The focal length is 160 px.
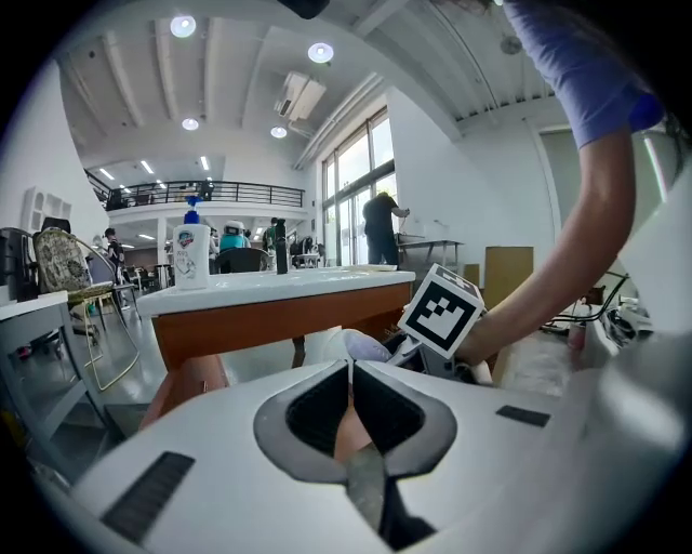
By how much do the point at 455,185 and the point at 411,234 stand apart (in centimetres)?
105.3

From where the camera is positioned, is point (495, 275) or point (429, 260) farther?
point (429, 260)

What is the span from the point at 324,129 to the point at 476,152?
427.1 cm

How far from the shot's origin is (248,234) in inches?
108.43

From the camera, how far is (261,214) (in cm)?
519.6

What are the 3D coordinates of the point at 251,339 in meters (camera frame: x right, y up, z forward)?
(-0.152, -0.093, 0.227)

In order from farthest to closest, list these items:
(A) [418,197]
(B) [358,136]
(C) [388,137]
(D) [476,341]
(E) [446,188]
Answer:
(B) [358,136], (C) [388,137], (A) [418,197], (E) [446,188], (D) [476,341]

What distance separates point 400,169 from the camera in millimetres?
2617

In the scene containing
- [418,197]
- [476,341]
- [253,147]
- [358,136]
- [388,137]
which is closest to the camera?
[476,341]

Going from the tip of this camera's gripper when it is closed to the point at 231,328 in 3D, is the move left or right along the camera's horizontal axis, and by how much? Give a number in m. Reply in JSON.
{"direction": "left", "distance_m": 0.182}

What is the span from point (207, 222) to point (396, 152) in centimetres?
642.6

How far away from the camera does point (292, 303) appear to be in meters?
0.263

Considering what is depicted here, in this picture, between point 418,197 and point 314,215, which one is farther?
point 314,215

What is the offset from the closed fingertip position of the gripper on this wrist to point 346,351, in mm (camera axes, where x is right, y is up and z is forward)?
(-11, -41, 97)

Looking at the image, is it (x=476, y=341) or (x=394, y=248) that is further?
(x=394, y=248)

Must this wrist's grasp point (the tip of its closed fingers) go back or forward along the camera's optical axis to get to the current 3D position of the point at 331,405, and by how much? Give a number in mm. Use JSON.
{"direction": "back", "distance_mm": 25}

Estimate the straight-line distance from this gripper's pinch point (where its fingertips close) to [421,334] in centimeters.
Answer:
7.7

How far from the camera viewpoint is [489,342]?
5.90 inches

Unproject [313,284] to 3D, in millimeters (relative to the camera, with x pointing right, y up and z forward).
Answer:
(-62, -7, 284)

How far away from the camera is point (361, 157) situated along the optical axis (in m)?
3.829

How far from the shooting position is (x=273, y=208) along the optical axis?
536.9 cm

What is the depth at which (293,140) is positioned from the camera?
5056 millimetres

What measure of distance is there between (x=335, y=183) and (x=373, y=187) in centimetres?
179.5

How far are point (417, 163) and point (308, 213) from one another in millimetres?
4459

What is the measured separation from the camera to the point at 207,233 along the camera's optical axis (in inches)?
9.06

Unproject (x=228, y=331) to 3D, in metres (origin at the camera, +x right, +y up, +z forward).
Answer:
(-0.178, -0.077, 0.207)

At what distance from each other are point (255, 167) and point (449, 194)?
637.1 centimetres
